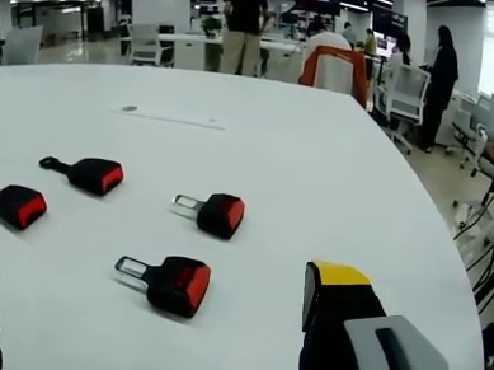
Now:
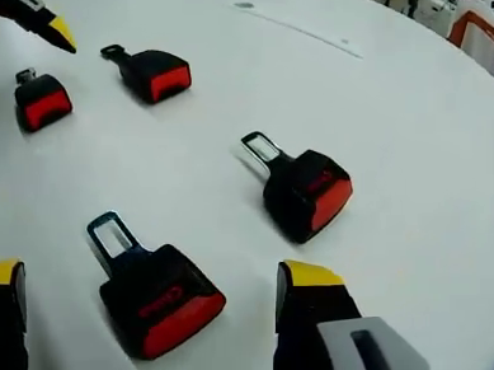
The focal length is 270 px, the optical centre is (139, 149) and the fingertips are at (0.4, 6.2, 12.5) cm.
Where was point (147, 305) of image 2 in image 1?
[178, 279]
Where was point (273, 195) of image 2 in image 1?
[203, 220]
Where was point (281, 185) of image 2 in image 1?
[205, 213]
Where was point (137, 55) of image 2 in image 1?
[77, 163]
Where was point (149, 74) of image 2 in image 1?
[97, 175]
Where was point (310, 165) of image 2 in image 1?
[217, 200]
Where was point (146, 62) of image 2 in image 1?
[89, 168]
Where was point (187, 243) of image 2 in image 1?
[177, 253]
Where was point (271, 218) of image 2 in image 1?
[206, 232]
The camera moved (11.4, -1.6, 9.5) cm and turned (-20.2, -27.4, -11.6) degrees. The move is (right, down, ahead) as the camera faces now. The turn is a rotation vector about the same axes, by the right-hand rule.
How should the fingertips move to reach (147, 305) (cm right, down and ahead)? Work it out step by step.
Same point in image 1: (178, 279)
Lens distortion: noticeable, but triangulation still works here
Without the rotation = (178, 279) rotated by (20.2, 27.4, 11.6) degrees = (297, 206)
Disparity in x = 297 − 147 = 150 px
Pixels from centre = 297 − 139 = 158 px
Depth = (focal length × move right − pixels from centre × move ahead) / disparity = (270 × 11.4 − 158 × 9.5) / 150 = (3078 − 1501) / 150 = 1577 / 150 = 10.5 cm
Right of the camera ≈ 0.4 cm
Down from the camera ≈ 6.9 cm
Offset = (right, down, depth) − fingertips = (0.4, 6.9, 10.5) − (0.4, 6.2, 12.5) = (0.0, 0.7, -2.0) cm
Between the fingers? yes
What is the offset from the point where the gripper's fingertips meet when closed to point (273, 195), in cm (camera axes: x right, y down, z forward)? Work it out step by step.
Same point in image 1: (203, 220)
Lens distortion: too large to triangulate
Depth by eye ≈ 15.2 cm
Right of the camera ≈ 8.4 cm
Down from the camera ≈ 2.9 cm
Offset = (right, down, depth) − fingertips = (8.4, 2.9, 15.2) − (0.4, 6.2, 12.5) = (8.0, -3.3, 2.7) cm
Between the fingers? no
